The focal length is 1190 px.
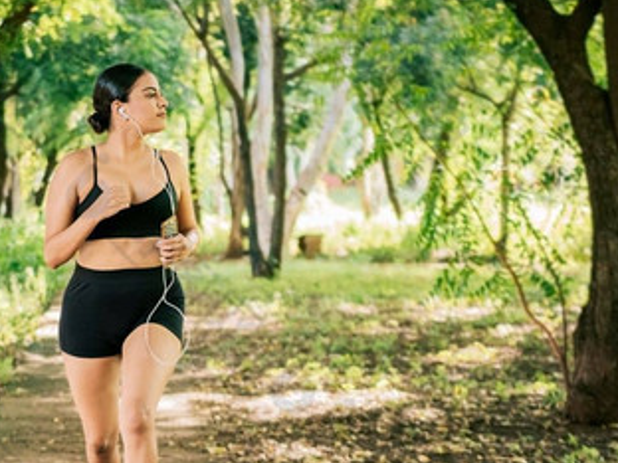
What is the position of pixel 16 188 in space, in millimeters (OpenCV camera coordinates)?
(-9307, -1368, 37135)

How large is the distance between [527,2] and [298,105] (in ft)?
90.7

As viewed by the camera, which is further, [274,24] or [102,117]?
[274,24]

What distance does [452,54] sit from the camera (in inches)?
785

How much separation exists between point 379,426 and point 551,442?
1.23 metres

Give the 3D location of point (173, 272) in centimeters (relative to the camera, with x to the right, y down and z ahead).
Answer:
(-55, 16, 478)

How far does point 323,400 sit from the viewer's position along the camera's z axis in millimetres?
9579

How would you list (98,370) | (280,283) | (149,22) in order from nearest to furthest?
(98,370) → (280,283) → (149,22)

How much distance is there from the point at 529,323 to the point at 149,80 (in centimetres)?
1020

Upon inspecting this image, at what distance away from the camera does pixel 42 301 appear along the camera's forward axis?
1657 cm

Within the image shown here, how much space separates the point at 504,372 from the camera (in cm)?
1078

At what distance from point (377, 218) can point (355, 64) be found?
23428mm

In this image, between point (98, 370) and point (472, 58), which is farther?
point (472, 58)

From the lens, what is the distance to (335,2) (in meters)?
21.9

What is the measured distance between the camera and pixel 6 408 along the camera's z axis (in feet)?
28.9

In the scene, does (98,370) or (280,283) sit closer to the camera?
(98,370)

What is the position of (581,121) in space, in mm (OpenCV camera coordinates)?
(1761, -717, 8044)

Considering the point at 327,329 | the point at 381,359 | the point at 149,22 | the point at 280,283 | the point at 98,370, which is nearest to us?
the point at 98,370

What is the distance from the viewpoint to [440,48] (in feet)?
63.0

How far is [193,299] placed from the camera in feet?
58.3

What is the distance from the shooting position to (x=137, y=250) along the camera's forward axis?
467cm

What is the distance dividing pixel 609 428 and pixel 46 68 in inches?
640

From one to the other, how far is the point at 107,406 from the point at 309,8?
59.1 feet
